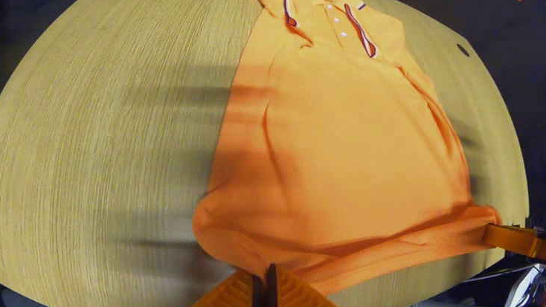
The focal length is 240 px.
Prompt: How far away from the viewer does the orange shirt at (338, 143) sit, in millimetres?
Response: about 247 millimetres

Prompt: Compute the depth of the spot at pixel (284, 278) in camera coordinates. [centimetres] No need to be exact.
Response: about 12 centimetres

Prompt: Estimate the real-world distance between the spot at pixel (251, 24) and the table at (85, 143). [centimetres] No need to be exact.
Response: about 28 centimetres

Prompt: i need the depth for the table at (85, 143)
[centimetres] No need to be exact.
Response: about 19 centimetres

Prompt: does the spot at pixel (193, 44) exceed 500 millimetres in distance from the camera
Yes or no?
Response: no

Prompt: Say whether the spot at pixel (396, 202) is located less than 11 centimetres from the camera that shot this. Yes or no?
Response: no

